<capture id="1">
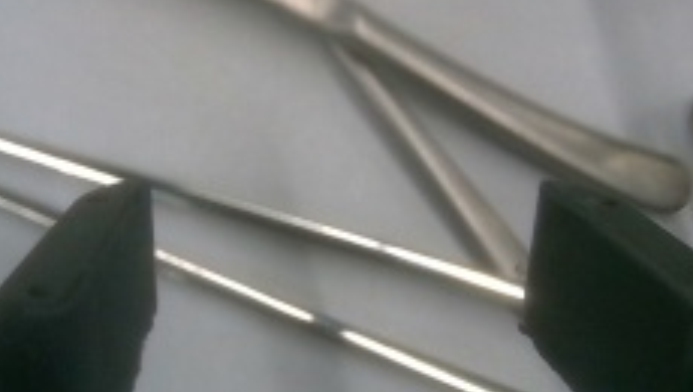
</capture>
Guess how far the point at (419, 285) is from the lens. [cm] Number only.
17.4

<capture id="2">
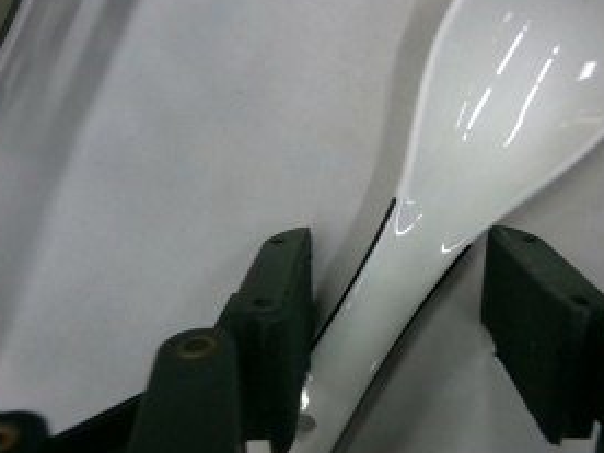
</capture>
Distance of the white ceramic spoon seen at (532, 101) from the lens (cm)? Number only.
8.9

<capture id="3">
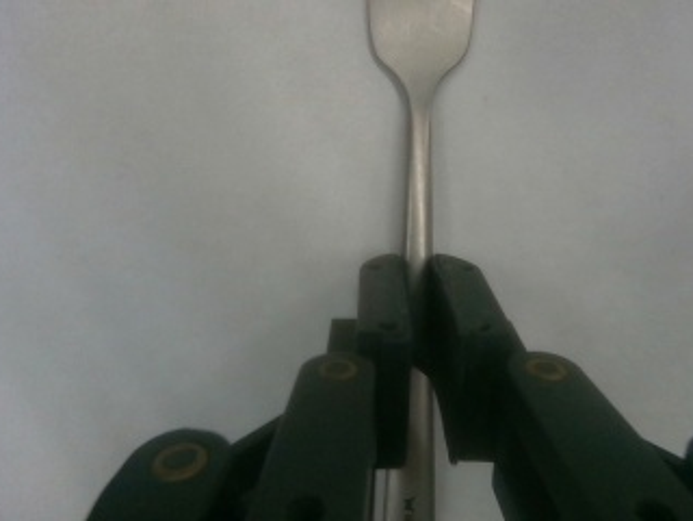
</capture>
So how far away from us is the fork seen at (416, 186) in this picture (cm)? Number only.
10.6

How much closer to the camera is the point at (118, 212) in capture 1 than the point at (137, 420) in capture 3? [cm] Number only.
3.5

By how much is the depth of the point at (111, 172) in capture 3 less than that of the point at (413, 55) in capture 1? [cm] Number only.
6.2

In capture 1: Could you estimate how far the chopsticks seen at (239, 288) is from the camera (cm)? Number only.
16.2

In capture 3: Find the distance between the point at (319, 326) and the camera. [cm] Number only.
11.2

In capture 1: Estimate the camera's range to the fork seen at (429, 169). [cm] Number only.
17.9

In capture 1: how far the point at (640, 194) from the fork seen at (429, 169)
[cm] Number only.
6.1

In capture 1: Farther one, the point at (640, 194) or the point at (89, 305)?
point at (640, 194)

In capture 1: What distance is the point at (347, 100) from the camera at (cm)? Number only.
17.8

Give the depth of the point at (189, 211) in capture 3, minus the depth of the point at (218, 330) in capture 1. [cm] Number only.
-4.7

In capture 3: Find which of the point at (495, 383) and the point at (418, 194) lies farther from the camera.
point at (418, 194)

